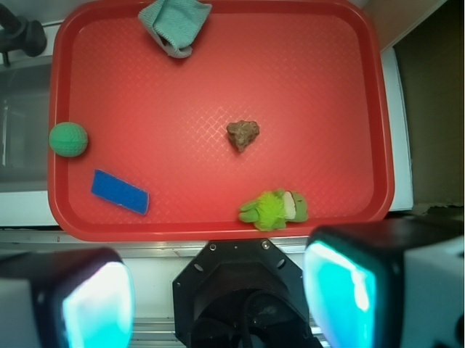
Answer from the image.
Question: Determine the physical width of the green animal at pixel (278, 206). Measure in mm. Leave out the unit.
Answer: 41

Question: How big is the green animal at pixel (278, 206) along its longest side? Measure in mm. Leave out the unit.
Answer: 75

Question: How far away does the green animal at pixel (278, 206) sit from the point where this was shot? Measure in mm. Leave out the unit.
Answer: 257

